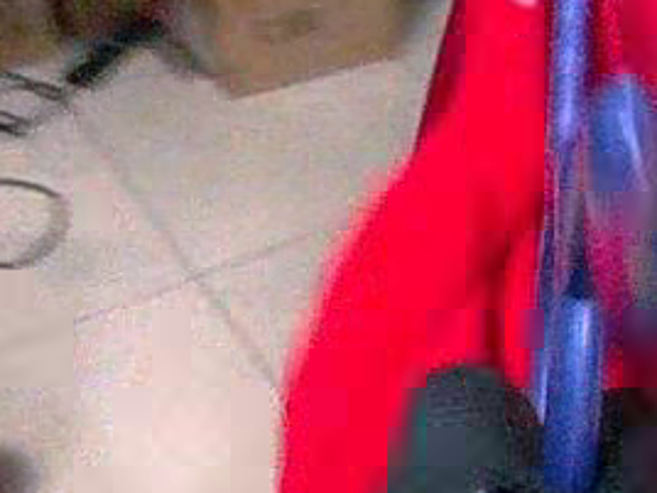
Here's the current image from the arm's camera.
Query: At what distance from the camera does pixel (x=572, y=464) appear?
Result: 7.4 centimeters
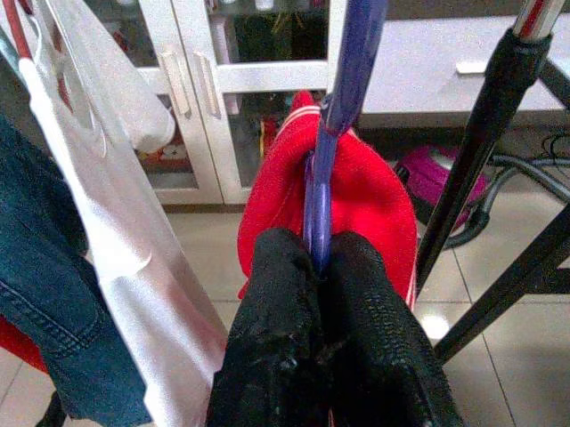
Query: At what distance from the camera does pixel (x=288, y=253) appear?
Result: 7.6 centimeters
